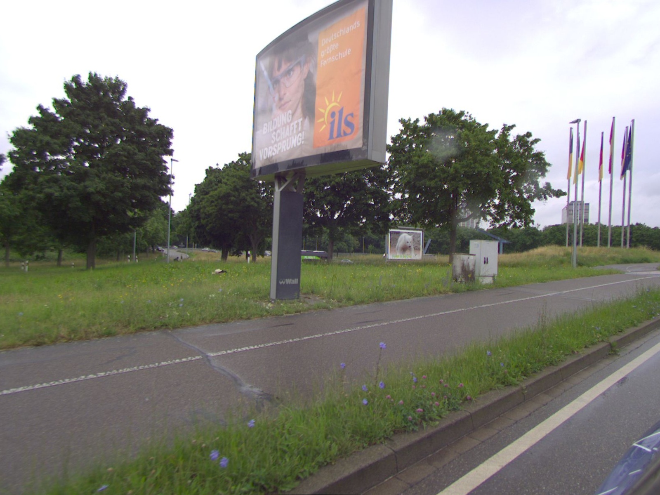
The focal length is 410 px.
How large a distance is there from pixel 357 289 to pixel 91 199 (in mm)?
23669

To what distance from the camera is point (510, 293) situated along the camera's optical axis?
1148 centimetres

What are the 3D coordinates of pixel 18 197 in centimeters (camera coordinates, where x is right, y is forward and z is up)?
(-2092, 2681, 322)

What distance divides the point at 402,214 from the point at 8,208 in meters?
44.2

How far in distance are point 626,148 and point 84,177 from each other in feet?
244

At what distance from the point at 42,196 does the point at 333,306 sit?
84.6 feet

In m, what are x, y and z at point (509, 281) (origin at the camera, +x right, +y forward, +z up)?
(5.95, 13.77, -1.09)

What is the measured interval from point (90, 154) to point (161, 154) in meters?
5.74

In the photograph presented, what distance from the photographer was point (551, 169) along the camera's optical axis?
106 ft

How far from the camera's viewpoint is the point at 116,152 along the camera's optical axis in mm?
28042

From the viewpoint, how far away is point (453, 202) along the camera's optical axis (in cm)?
3645

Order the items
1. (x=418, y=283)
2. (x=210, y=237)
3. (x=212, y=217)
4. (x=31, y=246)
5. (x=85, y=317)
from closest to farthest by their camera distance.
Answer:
(x=85, y=317), (x=418, y=283), (x=212, y=217), (x=210, y=237), (x=31, y=246)

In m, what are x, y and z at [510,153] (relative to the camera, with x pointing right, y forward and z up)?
(14.63, 33.58, 7.31)

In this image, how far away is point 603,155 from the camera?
224ft

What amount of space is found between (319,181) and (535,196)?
17843 mm

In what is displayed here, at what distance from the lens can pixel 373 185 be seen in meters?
36.4

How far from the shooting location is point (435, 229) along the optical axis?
41978 mm

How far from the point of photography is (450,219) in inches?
1432

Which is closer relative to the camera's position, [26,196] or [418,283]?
[418,283]

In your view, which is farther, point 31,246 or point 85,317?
point 31,246

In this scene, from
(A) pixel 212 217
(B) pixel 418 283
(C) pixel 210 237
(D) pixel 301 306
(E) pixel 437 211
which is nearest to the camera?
(D) pixel 301 306

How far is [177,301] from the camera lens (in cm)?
682

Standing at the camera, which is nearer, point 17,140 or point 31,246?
point 17,140
